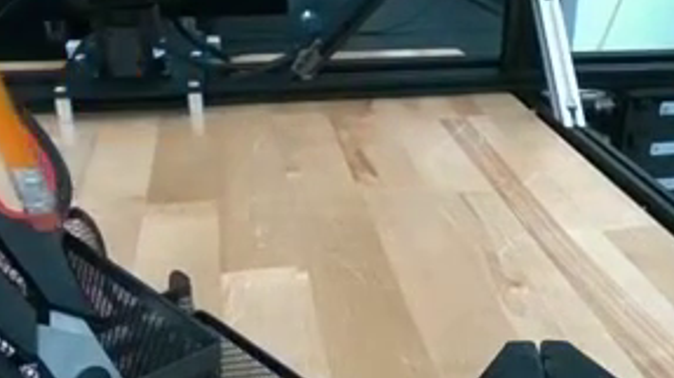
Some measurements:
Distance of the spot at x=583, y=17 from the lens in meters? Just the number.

3.395

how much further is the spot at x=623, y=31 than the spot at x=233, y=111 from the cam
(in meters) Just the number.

2.590

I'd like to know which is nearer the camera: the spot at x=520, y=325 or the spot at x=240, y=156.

spot at x=520, y=325

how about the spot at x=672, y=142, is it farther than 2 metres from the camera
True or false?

false

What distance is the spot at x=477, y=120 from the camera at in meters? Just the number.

0.684

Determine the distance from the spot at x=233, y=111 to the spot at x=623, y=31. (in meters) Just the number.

2.997

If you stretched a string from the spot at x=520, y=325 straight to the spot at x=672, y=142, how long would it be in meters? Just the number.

0.507

